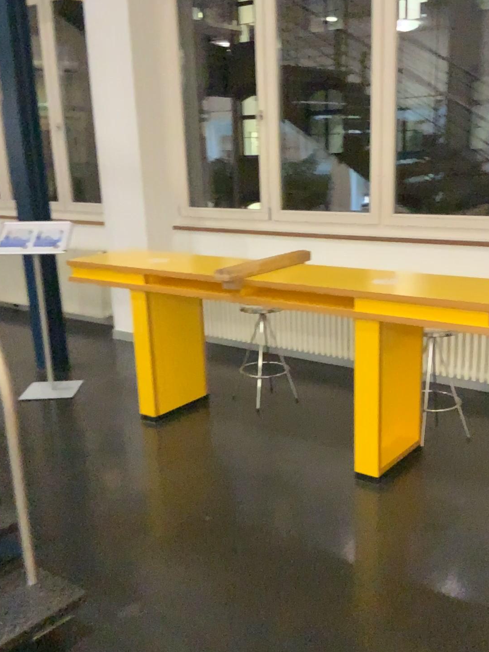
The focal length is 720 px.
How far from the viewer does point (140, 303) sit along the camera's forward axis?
4090 mm

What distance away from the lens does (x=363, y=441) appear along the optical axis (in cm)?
322

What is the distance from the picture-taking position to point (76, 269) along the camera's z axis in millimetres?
4386

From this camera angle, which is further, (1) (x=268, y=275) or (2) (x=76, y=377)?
(2) (x=76, y=377)

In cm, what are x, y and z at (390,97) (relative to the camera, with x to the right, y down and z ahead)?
(91, -143, 449)

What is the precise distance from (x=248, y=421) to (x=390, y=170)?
1.87 m

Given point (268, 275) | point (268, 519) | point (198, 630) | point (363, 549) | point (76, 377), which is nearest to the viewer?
point (198, 630)

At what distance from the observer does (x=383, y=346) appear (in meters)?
3.15

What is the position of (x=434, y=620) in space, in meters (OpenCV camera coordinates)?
(0.61, 0.94, 2.26)

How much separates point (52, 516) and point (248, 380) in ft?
6.15

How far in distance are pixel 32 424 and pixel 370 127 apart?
8.91 feet

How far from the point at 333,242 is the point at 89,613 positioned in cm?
303

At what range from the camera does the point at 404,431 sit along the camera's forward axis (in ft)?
11.0

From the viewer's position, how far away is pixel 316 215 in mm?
4903

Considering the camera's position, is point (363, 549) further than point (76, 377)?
No

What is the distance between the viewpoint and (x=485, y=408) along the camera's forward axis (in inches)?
156

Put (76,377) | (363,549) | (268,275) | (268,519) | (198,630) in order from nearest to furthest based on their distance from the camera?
1. (198,630)
2. (363,549)
3. (268,519)
4. (268,275)
5. (76,377)

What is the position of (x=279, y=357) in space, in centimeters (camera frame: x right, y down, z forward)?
(23, 21, 482)

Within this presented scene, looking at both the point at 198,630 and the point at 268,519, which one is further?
the point at 268,519

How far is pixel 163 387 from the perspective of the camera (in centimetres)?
415

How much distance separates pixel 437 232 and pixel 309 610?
2688 millimetres

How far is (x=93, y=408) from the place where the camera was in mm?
4341

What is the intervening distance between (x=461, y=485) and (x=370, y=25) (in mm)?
2870
